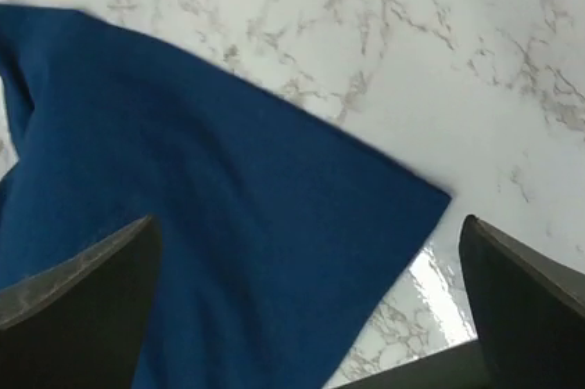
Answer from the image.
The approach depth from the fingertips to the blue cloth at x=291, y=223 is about 4.4 inches.
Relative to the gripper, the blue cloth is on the left.
